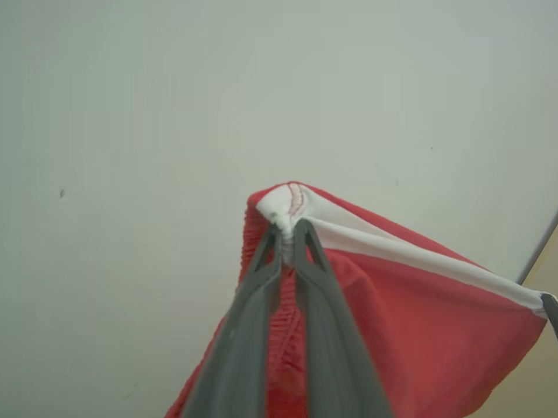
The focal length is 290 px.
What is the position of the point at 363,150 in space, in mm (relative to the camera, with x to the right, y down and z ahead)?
(150, -103, 506)

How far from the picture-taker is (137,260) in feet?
1.24

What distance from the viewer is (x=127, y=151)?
0.34 m

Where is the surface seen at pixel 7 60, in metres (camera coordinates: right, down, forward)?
(-0.259, -0.142, 0.266)

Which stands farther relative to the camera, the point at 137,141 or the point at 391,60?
the point at 391,60

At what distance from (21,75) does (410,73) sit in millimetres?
544

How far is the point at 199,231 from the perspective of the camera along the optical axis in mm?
408

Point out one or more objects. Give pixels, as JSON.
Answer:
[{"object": "garment", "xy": [406, 326]}]

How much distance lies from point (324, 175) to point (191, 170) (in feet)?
0.71

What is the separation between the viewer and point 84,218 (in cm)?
33.4

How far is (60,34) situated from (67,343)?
364 millimetres

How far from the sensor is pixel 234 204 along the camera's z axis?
0.42 metres

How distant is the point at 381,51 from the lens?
0.46m

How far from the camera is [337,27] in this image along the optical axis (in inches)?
16.35

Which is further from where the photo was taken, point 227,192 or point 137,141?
point 227,192

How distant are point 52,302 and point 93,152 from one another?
0.19 metres

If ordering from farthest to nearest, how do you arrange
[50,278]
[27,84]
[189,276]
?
[189,276] → [50,278] → [27,84]

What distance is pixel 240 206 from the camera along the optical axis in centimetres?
42.6
